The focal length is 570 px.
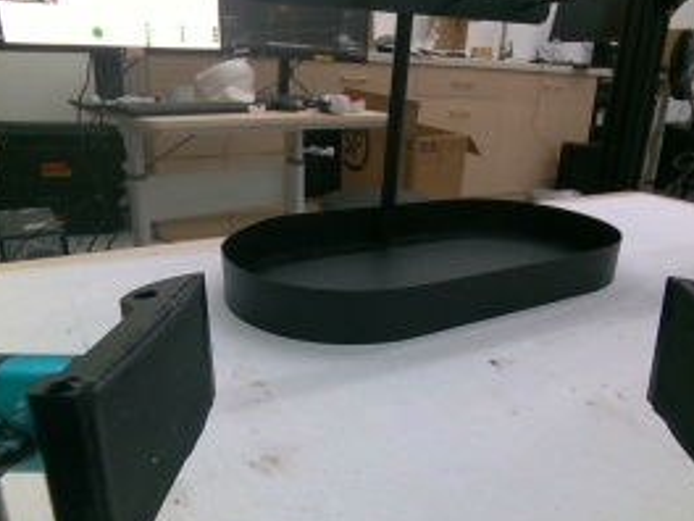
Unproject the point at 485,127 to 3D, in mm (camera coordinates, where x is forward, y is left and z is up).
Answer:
(2761, -672, 642)

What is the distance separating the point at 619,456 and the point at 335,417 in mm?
115

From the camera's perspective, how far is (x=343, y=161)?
90.60 inches

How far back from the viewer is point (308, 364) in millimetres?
285

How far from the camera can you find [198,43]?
1.629 metres

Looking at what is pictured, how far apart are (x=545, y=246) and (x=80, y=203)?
204.4 cm

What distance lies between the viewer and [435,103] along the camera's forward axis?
2.622 metres

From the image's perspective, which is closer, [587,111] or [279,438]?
[279,438]

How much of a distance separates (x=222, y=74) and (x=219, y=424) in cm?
166.7

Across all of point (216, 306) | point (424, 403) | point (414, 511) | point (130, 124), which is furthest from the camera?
point (130, 124)

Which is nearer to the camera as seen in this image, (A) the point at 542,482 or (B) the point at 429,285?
(A) the point at 542,482

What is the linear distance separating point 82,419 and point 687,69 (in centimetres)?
284.1

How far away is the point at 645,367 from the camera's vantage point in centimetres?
29.4

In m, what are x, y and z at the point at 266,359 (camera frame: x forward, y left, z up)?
(0.290, 0.040, -0.050)

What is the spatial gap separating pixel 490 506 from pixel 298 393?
0.334 feet

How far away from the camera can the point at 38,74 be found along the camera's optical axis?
2600 millimetres

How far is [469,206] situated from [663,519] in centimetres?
35.7

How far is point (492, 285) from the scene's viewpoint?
333 millimetres

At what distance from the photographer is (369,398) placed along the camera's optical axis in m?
0.255

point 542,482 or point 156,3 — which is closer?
point 542,482

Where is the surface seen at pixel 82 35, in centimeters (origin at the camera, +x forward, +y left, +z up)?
(151.7, 67.8, 57.7)

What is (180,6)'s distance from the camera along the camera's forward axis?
157.7 centimetres

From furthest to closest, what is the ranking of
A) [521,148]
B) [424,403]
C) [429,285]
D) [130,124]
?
1. [521,148]
2. [130,124]
3. [429,285]
4. [424,403]
